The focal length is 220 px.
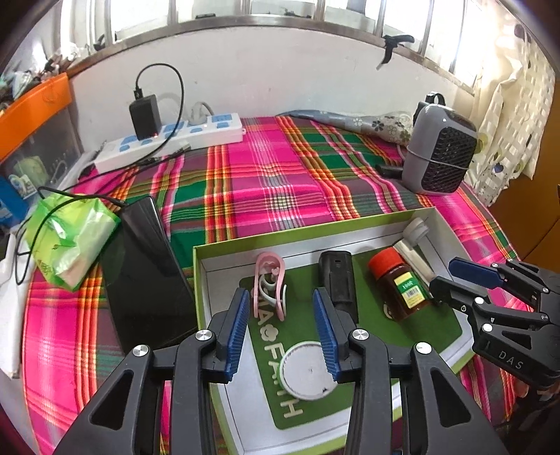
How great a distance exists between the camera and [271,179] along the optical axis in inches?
9.87

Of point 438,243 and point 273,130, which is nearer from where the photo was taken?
point 438,243

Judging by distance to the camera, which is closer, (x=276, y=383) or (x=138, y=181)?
(x=276, y=383)

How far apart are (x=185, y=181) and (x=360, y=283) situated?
22.4 centimetres

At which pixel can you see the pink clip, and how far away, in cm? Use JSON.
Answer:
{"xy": [270, 284], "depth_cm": 15.7}

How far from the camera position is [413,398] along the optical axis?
4.8cm

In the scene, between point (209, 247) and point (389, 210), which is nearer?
point (209, 247)

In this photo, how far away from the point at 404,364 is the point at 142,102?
15.12 inches

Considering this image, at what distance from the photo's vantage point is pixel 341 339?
75mm

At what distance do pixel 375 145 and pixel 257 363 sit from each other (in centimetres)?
38.7

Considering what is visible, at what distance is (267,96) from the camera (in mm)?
363

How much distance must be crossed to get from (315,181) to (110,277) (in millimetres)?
241

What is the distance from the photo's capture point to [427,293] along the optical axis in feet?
0.537

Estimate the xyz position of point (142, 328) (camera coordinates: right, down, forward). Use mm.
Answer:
(-102, 67, 127)

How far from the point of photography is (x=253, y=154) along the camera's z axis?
0.284m

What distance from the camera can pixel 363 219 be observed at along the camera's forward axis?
0.171 m

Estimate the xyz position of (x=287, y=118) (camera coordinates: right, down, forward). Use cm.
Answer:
(1.7, -23.5, 37.9)

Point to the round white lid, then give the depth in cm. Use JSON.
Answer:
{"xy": [306, 371], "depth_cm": 9.9}

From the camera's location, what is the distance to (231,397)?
0.111m
